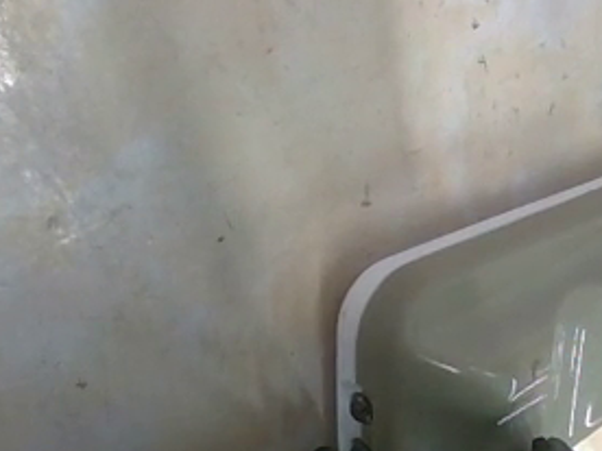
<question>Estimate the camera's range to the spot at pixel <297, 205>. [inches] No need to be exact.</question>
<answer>I'd say 5 in.</answer>
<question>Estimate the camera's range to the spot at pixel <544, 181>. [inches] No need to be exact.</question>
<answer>I'd say 7 in.</answer>
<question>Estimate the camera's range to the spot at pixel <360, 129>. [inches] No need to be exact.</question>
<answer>I'd say 5 in.</answer>
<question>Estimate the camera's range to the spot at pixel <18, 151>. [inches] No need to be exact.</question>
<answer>I'd say 4 in.</answer>
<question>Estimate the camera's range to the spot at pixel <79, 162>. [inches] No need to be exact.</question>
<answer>I'd say 4 in.</answer>
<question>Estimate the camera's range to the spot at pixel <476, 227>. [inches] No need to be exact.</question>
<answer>I'd say 6 in.</answer>
